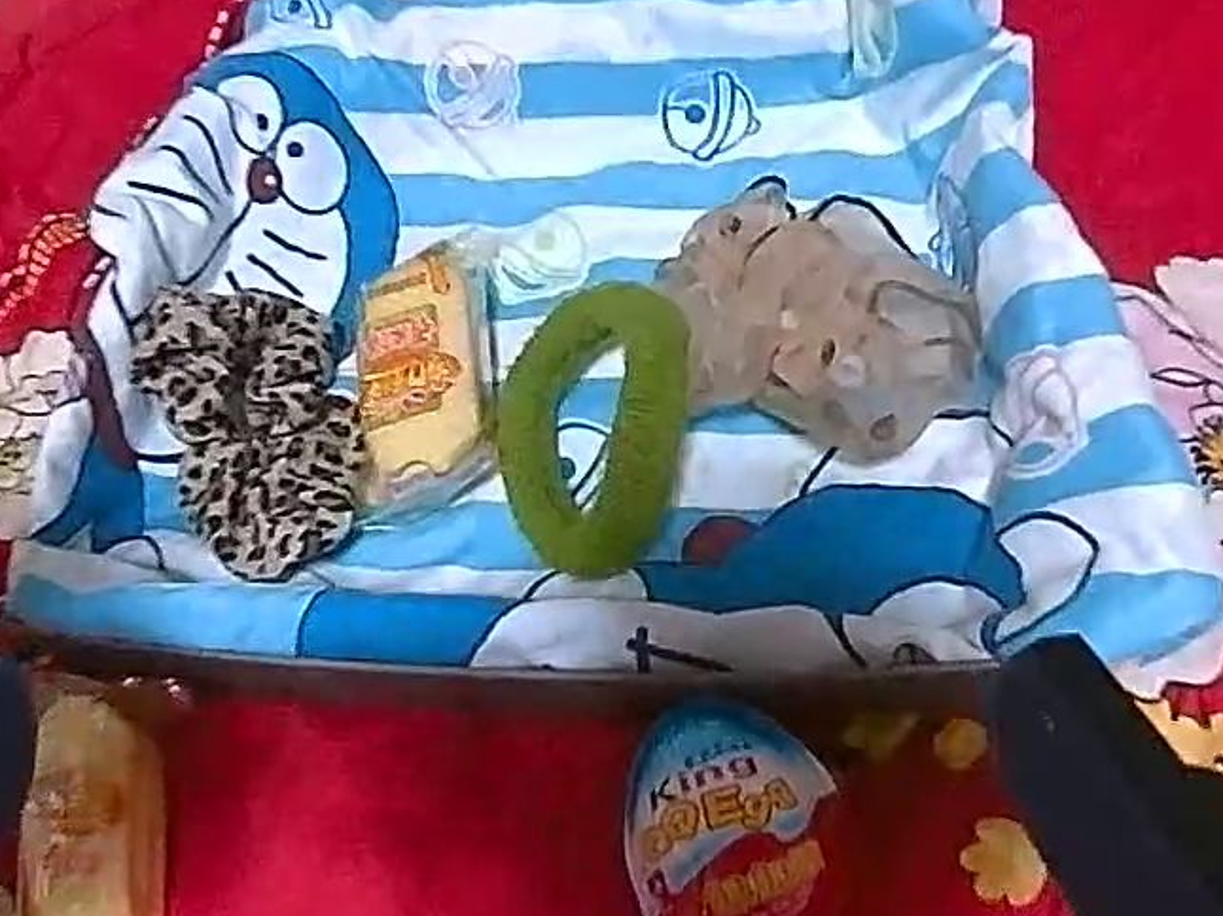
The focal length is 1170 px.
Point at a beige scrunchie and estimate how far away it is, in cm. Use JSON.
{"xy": [828, 330], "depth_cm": 30.4}
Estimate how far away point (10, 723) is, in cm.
10.1
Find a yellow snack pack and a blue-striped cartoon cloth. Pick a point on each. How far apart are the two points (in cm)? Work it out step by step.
Yellow snack pack: at (425, 387), depth ≈ 34.5 cm
Blue-striped cartoon cloth: at (724, 112), depth ≈ 41.6 cm
Gap across the image ≈ 14.0 cm
Depth gap = 41.6 - 34.5 = 7.1 cm
Distance = sqrt(gap across the image^2 + depth gap^2) = sqrt(14.0^2 + 7.1^2) = 15.7 cm
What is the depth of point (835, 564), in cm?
30.5
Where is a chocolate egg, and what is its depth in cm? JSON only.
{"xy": [727, 822], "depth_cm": 23.8}
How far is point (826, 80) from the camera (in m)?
0.40
